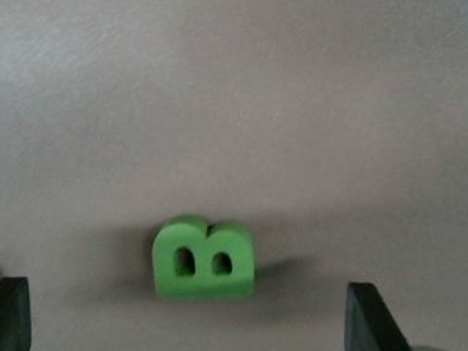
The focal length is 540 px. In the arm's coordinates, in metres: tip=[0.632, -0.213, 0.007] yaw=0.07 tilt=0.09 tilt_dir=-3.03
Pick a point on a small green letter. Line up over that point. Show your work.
Small green letter: at (200, 258)
Spot straight below the gripper: (191, 299)
Error right in the image ≈ 0.004 m
Error up in the image ≈ 0.015 m
Image right, in the arm's axes = (cos(yaw), sin(yaw)) = (cos(0.07), sin(0.07)) = (0.998, 0.070)
Image up, in the arm's axes = (-sin(yaw), cos(yaw)) = (-0.070, 0.998)
Move = error right × image right + error up × image up = 0.004 × (0.998, 0.070) + 0.015 × (-0.070, 0.998) = (0.003, 0.015) m
New position = tip + move = (0.632, -0.213) + (0.003, 0.015) = (0.635, -0.198) m
Distance to move = √(0.003² + 0.015²) = 0.015 m
Lined up to begin with (within 0.02 m)? 0.015 < 0.02, so yes
